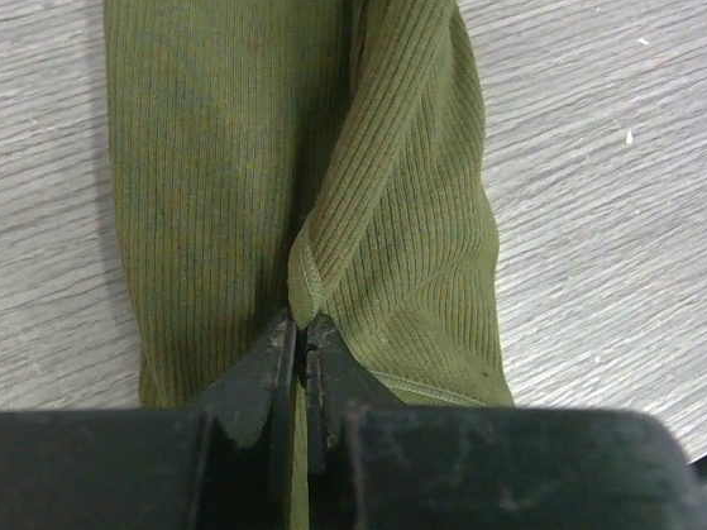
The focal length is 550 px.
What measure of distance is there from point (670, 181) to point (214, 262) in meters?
0.166

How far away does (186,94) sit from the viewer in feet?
0.456

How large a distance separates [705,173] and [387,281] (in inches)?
5.42

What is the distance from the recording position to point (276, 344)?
0.374 feet

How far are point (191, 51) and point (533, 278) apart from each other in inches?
5.06

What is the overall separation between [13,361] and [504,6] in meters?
0.177

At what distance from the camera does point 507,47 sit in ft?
0.582

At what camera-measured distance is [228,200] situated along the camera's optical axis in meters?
0.144

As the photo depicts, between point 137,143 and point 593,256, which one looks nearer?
point 137,143

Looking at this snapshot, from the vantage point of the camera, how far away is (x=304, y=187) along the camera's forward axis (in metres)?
0.152

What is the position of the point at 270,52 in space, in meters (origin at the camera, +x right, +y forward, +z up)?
(-0.023, 0.146, 0.058)

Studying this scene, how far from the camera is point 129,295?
0.141 metres

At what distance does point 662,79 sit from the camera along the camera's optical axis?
0.200 metres

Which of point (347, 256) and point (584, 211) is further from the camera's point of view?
point (584, 211)

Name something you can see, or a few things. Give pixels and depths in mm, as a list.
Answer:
- ribbed green fabric (277, 146): 147 mm

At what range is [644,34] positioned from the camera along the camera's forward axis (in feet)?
0.642

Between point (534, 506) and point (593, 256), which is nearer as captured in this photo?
point (534, 506)

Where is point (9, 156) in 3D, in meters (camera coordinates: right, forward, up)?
(-0.087, 0.130, 0.028)
